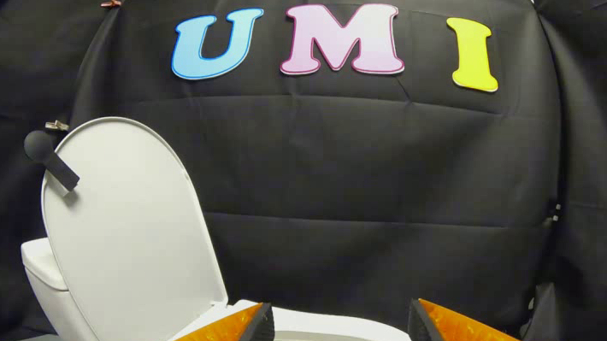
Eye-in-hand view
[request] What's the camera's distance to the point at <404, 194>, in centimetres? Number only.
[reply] 73.4
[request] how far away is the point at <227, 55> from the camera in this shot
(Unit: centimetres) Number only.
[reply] 82.1
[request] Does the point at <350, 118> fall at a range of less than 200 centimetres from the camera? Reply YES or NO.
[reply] YES.
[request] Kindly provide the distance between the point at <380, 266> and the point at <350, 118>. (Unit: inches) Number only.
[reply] 19.3
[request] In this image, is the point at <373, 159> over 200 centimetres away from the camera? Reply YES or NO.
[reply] NO.
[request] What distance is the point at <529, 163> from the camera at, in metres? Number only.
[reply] 0.669
